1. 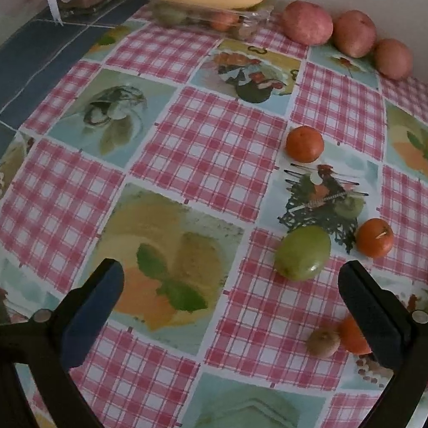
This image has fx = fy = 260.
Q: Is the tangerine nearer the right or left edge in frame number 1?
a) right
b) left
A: a
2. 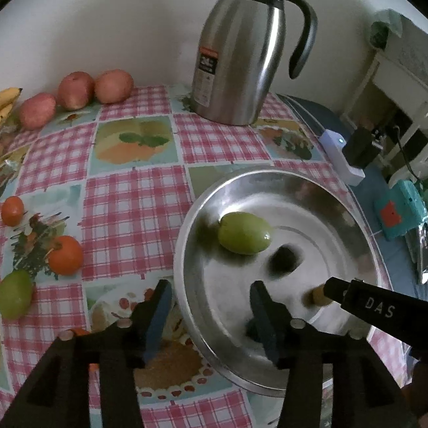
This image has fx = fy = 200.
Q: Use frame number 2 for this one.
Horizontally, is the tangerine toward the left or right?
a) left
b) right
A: a
